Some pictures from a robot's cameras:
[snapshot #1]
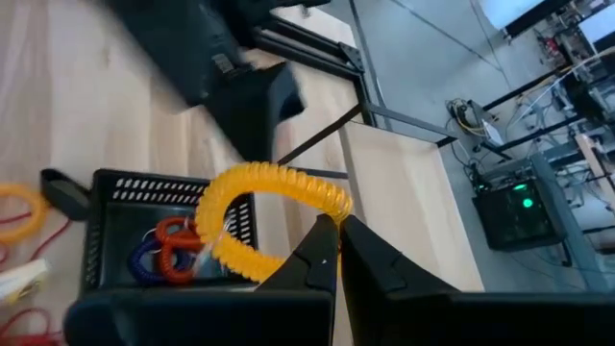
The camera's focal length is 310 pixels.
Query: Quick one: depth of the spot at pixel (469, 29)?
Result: About 453.5 cm.
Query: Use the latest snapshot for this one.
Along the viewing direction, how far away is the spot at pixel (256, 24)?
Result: About 18.0 cm.
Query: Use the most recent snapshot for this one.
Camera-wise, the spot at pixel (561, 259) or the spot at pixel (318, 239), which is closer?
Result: The spot at pixel (318, 239).
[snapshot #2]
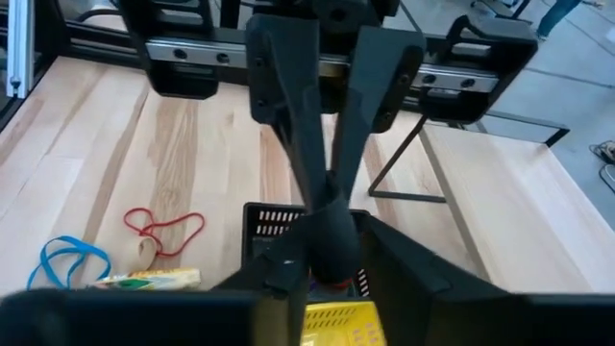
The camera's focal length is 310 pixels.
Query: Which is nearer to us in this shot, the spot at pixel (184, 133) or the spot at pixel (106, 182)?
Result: The spot at pixel (106, 182).
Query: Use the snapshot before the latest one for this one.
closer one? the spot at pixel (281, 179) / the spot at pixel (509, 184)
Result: The spot at pixel (281, 179).
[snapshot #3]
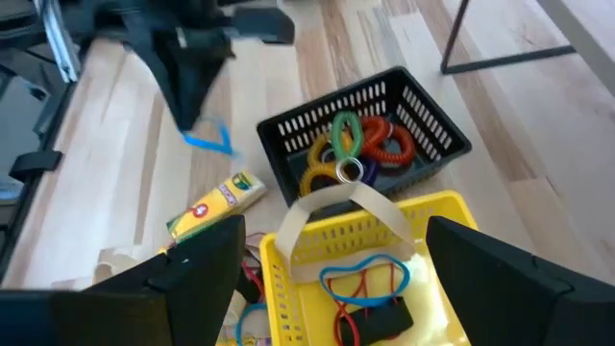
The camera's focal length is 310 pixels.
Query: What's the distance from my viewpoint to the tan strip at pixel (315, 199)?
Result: About 24.9 cm.
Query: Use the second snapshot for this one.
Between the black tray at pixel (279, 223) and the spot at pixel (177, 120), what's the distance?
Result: About 23.7 cm.
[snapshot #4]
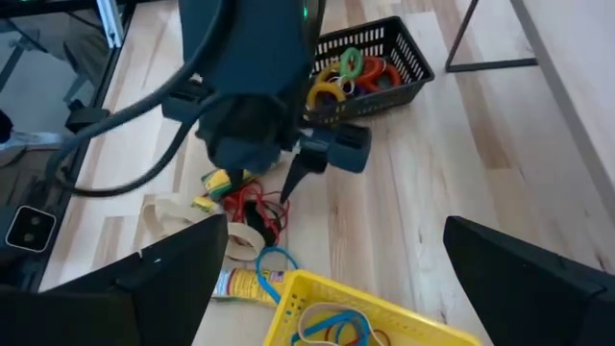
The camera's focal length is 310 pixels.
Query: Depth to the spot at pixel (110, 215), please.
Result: About 36.8 cm.
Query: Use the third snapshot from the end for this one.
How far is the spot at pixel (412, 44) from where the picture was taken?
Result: About 12.6 cm.
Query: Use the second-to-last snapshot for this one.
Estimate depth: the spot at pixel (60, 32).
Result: About 43.6 cm.
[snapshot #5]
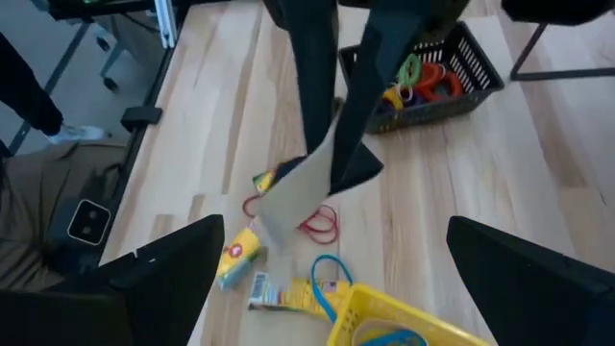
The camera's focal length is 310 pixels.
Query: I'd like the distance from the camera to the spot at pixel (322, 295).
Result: About 28.0 cm.
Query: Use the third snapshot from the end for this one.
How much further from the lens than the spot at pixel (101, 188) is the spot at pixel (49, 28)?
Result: About 8.6 cm.
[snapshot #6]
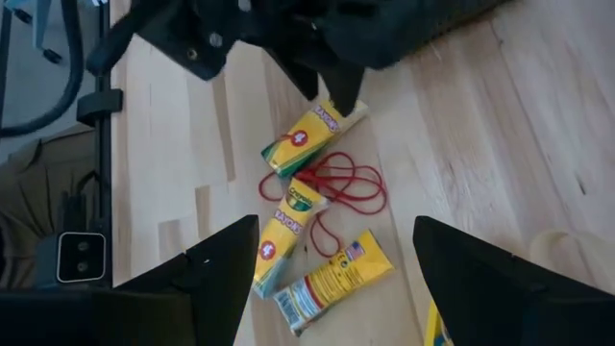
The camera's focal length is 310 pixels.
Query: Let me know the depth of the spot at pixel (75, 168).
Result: About 34.0 cm.
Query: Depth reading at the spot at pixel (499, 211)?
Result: About 23.7 cm.
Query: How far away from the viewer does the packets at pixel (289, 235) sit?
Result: About 24.6 cm.
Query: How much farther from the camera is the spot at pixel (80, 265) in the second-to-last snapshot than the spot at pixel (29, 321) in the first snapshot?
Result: 10.2 cm.
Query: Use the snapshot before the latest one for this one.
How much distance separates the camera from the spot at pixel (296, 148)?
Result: About 38.7 cm.
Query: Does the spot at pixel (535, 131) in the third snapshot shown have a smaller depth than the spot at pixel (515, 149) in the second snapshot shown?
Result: Yes.
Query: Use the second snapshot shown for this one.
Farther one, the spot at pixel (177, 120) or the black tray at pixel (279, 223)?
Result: The spot at pixel (177, 120).
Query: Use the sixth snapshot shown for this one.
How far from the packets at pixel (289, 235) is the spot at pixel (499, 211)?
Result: About 16.2 cm.
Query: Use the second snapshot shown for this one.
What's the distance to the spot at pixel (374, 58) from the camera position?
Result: About 12.6 cm.
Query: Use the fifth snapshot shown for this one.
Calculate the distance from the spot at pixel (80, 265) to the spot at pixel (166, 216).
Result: About 10.7 cm.
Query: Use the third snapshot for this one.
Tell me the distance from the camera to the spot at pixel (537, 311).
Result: About 6.2 cm.
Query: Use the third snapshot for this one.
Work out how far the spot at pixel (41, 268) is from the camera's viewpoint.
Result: About 30.8 cm.
